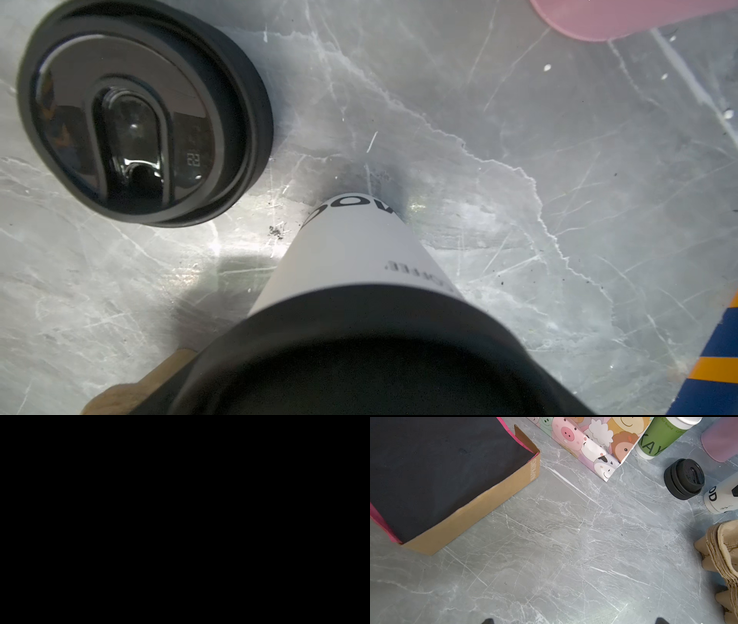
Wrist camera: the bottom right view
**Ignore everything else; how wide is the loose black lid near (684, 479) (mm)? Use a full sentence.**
The real width of the loose black lid near (684, 479) is roughly 91 mm.

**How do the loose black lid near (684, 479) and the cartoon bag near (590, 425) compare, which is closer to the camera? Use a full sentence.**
In this photo, of the loose black lid near (684, 479) and the cartoon bag near (590, 425), the one closer to the camera is the cartoon bag.

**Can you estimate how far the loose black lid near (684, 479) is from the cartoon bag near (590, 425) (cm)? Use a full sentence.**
The distance of the cartoon bag near (590, 425) from the loose black lid near (684, 479) is about 24.4 cm.

